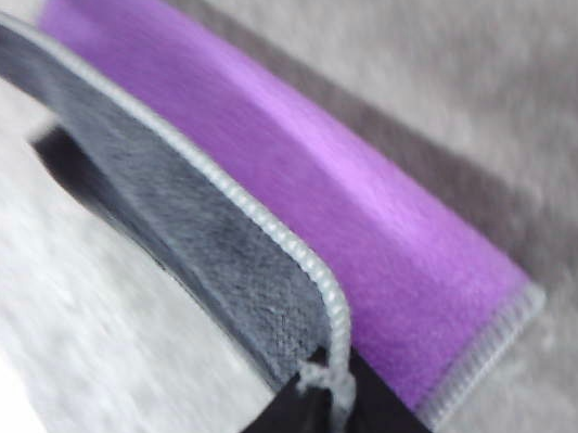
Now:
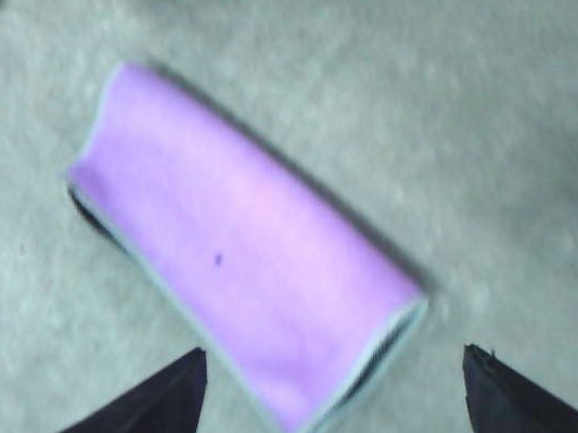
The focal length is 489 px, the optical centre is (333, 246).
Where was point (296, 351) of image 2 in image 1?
hidden
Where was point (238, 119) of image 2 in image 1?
[218, 26]
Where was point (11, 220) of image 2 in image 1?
[9, 179]
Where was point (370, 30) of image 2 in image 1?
out of view
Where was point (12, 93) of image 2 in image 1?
out of view
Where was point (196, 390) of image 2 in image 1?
on the gripper
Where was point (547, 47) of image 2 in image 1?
out of view
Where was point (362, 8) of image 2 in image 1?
out of view
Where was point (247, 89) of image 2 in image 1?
out of view
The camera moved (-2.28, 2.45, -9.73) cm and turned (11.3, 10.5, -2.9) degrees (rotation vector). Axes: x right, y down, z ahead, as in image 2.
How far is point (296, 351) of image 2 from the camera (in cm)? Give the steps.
In image 1: hidden, so can't triangulate
Estimated depth ≈ 27.4 cm
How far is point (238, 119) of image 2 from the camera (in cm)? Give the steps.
In image 1: (218, 26)
Lens distortion: small
Without the rotation = (218, 26) rotated by (-11.3, -10.5, 2.9) degrees = (139, 117)
Parallax in x = 139 - 238 = -99 px
Pixels from centre = 139 - 333 = -194 px
Depth = (focal length × move right - pixels from centre × move ahead) / parallax = (489 × (-2.28) - (-194) × (-9.73)) / (-99) = (-1114.92 - 1887.62) / (-99) = -3002.54 / (-99) = 30.3 cm
